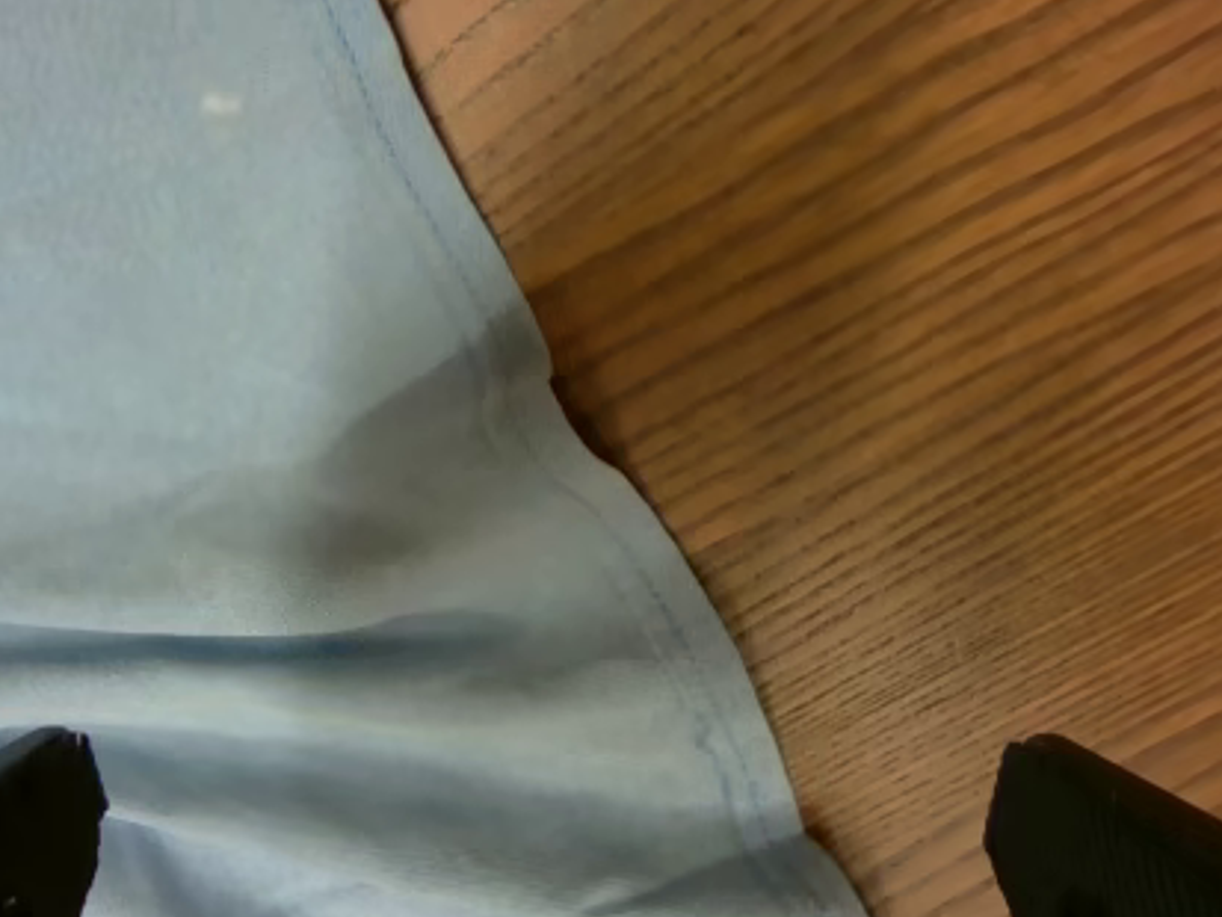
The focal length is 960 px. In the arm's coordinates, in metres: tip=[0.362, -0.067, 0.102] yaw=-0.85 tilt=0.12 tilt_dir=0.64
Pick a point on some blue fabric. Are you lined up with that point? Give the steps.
Blue fabric: at (96, 454)
Going straight down, the gripper lands at: (542, 436)
Gap right in the picture: about -0.096 m
Gap up in the picture: about -0.005 m
Picture right, in the arm's axes = (cos(yaw), sin(yaw)) = (cos(-0.85), sin(-0.85)) = (0.660, -0.751)
Picture up, in the arm's axes = (-sin(yaw), cos(yaw)) = (0.751, 0.660)
Move = gap right * picture right + gap up * picture up = -0.096 * (0.660, -0.751) + (-0.005) * (0.751, 0.660) = (-0.067, 0.069) m
New position = tip + move = (0.362, -0.067) + (-0.067, 0.069) = (0.295, 0.002) m
Length of the move = sqrt((-0.067)^2 + 0.069^2) = 0.096 m
Lined up (within 0.02 m)? 0.096 >= 0.02, so no
